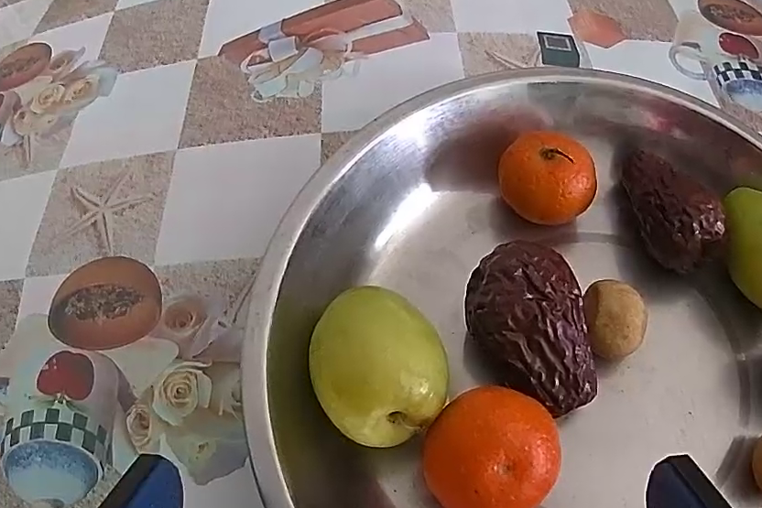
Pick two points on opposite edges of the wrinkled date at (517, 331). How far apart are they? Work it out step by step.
Physical span ≈ 3.4 cm
Opposite edges: (475, 340), (584, 319)
Span in pixels = √((584 − 475)² + (340 − 319)²) = 111 px
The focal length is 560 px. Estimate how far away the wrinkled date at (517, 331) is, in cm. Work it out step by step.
Depth = focal length × physical span ÷ span in pixels = 560 × 3.4 ÷ 111 = 17.2 cm
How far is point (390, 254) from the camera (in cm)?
20.3
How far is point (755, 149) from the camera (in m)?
0.196
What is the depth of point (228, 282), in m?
0.202
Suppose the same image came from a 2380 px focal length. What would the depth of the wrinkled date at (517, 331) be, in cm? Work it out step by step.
Depth = focal length × physical span ÷ span in pixels = 2380 × 3.4 ÷ 111 = 72.9 cm
